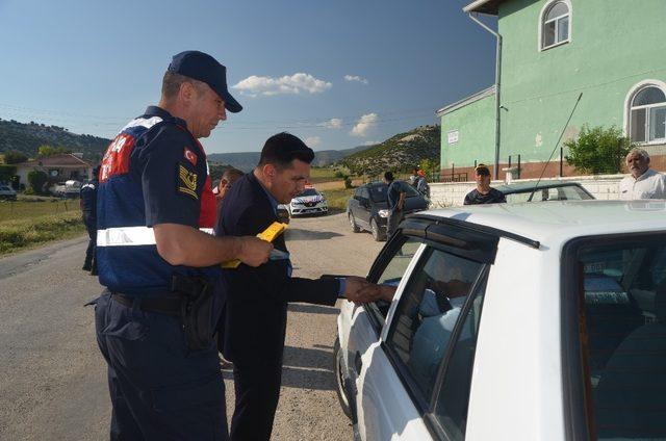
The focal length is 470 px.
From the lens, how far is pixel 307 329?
5547mm

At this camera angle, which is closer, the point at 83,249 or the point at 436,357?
the point at 436,357

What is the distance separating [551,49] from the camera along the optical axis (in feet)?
53.1

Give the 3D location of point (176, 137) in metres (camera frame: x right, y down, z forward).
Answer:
(-0.60, -0.32, 1.80)

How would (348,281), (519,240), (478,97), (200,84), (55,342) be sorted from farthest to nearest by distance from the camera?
(478,97) → (55,342) → (348,281) → (200,84) → (519,240)

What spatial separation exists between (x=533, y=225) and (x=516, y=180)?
15.9 meters

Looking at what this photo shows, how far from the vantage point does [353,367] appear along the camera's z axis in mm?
2529

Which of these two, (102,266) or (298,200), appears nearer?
(102,266)

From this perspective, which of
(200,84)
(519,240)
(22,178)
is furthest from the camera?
(22,178)

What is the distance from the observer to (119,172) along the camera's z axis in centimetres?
181

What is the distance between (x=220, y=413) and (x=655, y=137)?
15.2 meters

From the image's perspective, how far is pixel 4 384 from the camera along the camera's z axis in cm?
423

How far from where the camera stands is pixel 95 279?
9195mm

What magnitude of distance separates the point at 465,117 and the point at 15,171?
246 feet

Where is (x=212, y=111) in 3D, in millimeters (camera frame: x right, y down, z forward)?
(-525, -475, 2049)

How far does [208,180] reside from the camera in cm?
195

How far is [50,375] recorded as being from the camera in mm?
4426

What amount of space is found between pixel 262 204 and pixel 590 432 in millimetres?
1716

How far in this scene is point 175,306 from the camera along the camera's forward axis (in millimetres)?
1829

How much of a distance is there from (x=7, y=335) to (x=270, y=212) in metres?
5.04

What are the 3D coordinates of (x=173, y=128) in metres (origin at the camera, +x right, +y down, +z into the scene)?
(-0.62, -0.36, 1.82)

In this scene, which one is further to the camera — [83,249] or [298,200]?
[298,200]

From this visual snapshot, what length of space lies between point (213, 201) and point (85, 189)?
5.56 metres
